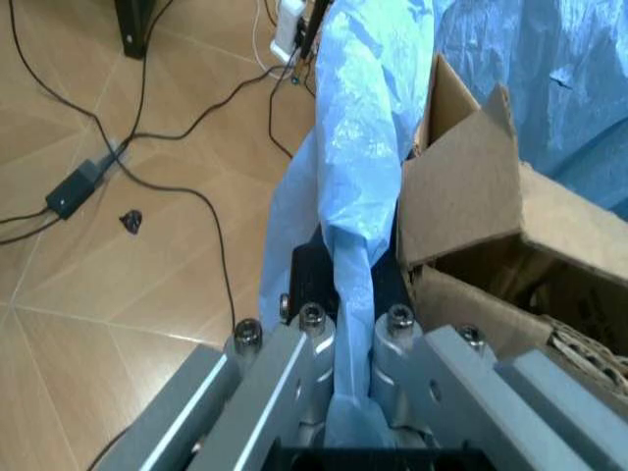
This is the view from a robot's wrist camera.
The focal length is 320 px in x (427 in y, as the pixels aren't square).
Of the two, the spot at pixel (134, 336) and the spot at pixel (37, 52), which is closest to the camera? spot at pixel (134, 336)
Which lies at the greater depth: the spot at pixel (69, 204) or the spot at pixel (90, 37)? spot at pixel (90, 37)
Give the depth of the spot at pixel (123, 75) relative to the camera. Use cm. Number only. 100.3
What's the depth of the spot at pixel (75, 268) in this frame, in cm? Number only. 77.3
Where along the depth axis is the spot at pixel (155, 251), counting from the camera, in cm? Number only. 84.1
